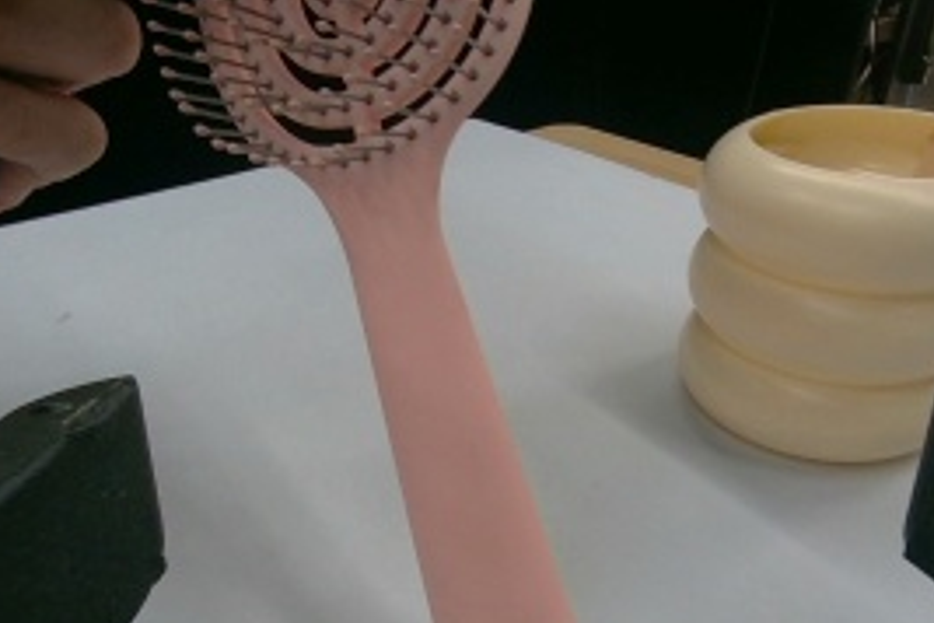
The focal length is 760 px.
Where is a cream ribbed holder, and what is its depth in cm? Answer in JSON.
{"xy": [872, 204], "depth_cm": 20.9}
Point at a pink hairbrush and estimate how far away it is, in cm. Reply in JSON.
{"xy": [334, 89], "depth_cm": 13.4}
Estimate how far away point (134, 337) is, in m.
0.35
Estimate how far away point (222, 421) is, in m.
0.30
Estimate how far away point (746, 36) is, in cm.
130.1
